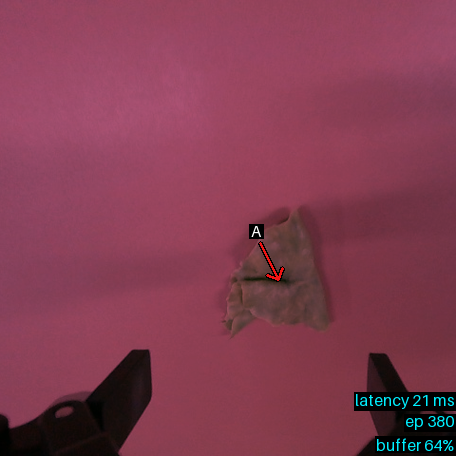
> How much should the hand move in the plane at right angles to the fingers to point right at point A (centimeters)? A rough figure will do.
right 1 centimetre and up 1 centimetre
